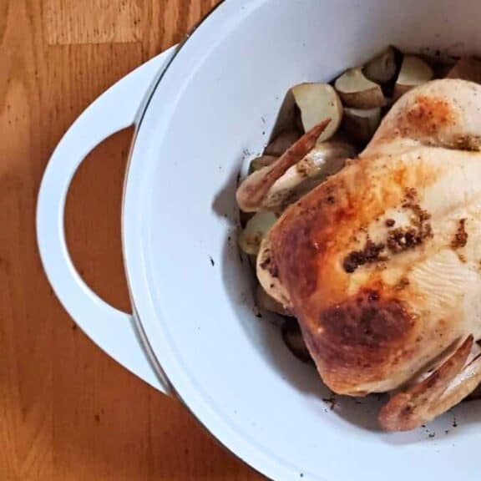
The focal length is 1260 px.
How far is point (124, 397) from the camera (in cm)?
69.3
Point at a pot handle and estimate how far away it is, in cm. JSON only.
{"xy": [54, 215], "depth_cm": 58.2}
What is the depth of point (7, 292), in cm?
69.5
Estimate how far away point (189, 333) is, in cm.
61.3
